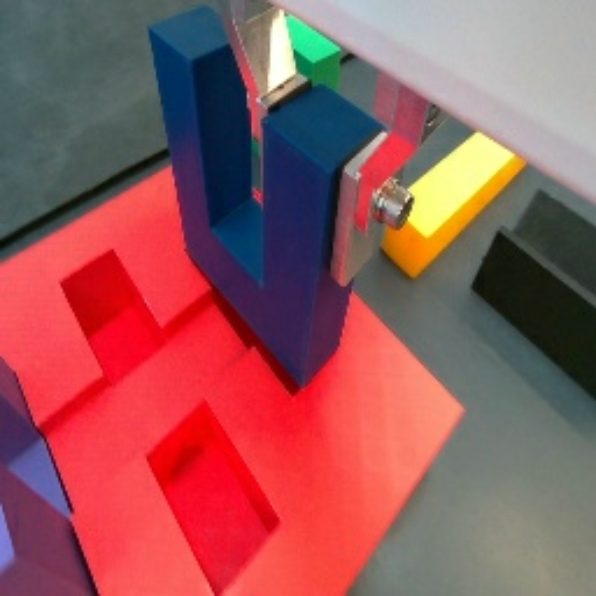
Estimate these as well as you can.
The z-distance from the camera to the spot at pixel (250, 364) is 19.6 cm.
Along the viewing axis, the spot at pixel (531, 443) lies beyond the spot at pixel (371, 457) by 6.3 cm.
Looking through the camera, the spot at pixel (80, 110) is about 32.1 cm away.
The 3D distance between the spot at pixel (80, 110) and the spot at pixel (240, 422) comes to 27.5 cm.
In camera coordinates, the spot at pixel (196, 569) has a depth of 14.8 cm.
